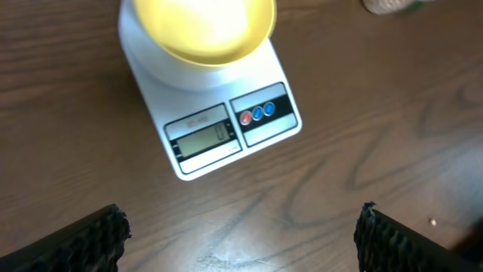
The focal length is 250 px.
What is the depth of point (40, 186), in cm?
23.1
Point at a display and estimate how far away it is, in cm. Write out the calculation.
Pixel: (212, 135)
Edges: (180, 149), (226, 130)
Size in the image = sqrt((226 - 180)^2 + (149 - 130)^2) = 50 px
Actual size ≈ 5.1 cm
Distance = focal length * actual size / size in the image = 250 * 5.1 / 50 = 25.5 cm
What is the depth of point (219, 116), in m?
0.259
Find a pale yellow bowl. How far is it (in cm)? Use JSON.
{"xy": [208, 31], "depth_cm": 24.2}
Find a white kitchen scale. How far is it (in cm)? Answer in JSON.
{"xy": [223, 110], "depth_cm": 26.0}
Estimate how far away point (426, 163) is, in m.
0.340
